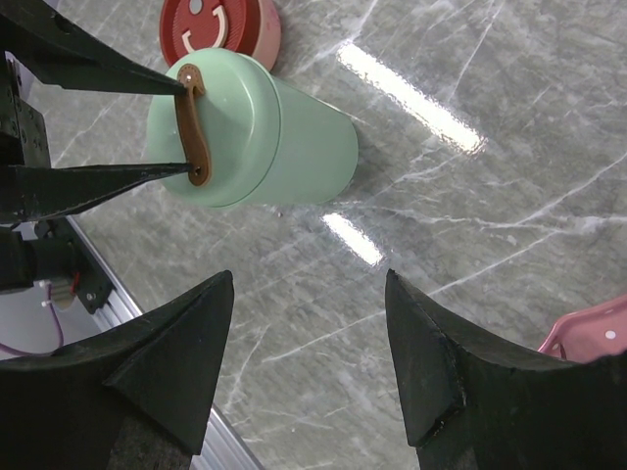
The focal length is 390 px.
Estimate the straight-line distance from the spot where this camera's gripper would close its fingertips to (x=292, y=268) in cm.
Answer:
27.4

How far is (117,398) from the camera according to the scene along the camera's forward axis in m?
0.067

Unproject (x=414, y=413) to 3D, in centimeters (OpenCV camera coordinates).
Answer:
(2.5, 4.8, 10.1)

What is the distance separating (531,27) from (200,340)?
0.339m

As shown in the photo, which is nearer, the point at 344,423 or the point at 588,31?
the point at 588,31

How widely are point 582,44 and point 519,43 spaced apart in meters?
0.043

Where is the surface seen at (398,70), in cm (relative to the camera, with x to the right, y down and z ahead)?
(7.1, -15.0, 35.2)

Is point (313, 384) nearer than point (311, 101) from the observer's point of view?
No

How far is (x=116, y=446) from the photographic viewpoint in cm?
7.0

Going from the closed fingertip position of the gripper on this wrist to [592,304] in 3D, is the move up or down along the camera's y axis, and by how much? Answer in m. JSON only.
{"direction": "down", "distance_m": 0.037}

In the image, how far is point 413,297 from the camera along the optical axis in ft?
0.374

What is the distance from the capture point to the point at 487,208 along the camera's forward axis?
12.85 inches

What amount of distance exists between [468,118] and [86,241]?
564 millimetres

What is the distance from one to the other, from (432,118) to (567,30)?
0.116m

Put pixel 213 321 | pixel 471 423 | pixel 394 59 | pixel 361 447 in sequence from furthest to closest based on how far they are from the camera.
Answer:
pixel 361 447, pixel 394 59, pixel 213 321, pixel 471 423

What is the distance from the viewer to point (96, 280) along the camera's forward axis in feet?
1.884

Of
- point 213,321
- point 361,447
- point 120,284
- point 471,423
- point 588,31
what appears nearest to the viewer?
point 471,423

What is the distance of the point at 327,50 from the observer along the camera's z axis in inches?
15.09

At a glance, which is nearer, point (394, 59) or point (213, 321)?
point (213, 321)

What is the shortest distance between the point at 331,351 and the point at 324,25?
0.333 m

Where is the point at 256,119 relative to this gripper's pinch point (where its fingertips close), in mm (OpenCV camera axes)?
(-34, -88, 87)

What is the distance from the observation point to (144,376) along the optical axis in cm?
7.7

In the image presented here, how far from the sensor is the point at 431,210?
34.8 centimetres

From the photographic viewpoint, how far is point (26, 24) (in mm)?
155

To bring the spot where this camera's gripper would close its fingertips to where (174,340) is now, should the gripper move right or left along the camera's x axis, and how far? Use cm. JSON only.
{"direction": "left", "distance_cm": 3.0}

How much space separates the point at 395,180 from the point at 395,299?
250mm

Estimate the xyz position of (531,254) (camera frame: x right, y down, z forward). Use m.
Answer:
(0.173, 0.017, 0.314)
